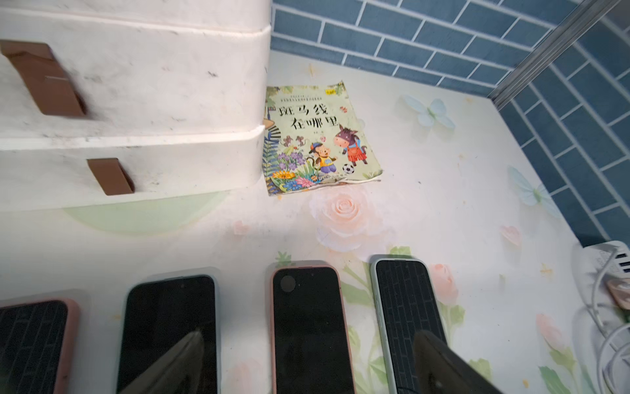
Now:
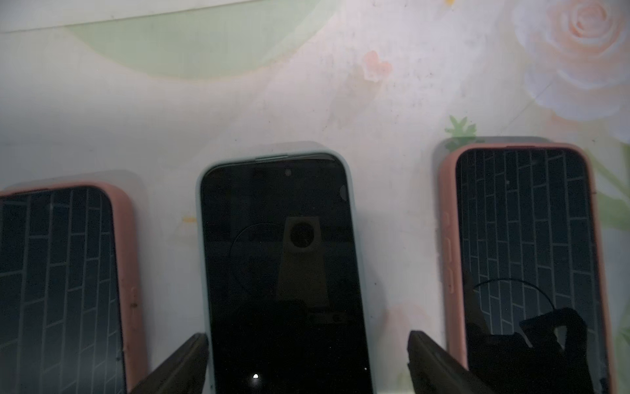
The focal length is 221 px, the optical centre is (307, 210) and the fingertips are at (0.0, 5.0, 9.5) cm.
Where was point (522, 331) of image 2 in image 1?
[308, 372]
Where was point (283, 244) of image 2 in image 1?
[173, 327]
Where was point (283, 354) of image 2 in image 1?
out of view
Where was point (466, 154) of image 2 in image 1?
[278, 272]
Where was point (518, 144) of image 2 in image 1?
[304, 266]
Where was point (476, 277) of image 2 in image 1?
[282, 339]
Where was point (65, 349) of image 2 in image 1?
out of view
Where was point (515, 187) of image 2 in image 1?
[303, 288]
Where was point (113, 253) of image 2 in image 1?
[61, 341]
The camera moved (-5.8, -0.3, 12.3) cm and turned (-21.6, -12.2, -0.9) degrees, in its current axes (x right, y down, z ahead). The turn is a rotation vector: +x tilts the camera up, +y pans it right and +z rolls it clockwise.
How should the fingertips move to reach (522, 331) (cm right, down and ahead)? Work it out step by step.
Same point in image 1: (308, 372)
Lens distortion: small
Without the rotation = (308, 372) rotated by (21.6, 12.2, 0.9) degrees = (351, 270)
Parallax in x = 351 - 522 = -171 px
Pixels from centre = 351 - 307 = 44 px
Depth = (focal length * move right - pixels from centre * move ahead) / parallax = (221 * (-5.8) - 44 * 12.3) / (-171) = (-1281.8 - 541.2) / (-171) = -1823 / (-171) = 10.7 cm
Right of the camera: about 10.5 cm
Down from the camera: about 5.5 cm
From the fingertips = (right, down, depth) - fingertips = (10.5, 5.5, 10.7) - (0.0, 5.0, 9.5) = (10.5, 0.5, 1.2) cm
Is that point where the fingertips would close? no
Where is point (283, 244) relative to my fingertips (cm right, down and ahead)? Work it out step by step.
Same point in image 1: (173, 327)
Lens distortion: small
Without the rotation = (173, 327) rotated by (21.6, 12.2, 0.9) degrees = (240, 227)
Parallax in x = 240 - 283 = -43 px
Pixels from centre = 240 - 307 = -67 px
Depth = (focal length * move right - pixels from centre * move ahead) / parallax = (221 * (-5.8) - (-67) * 12.3) / (-43) = (-1281.8 - (-824.1)) / (-43) = -457.7 / (-43) = 10.6 cm
Right of the camera = (x - centre x) * depth / focal length = (283 - 307) * 10.6 / 221 = -1.2 cm
Down from the camera = (y - centre y) * depth / focal length = (244 - 210) * 10.6 / 221 = 1.6 cm
From the fingertips = (right, down, depth) - fingertips = (-1.2, 1.6, 10.6) - (0.0, 5.0, 9.5) = (-1.2, -3.4, 1.1) cm
Is that point where the fingertips would close? no
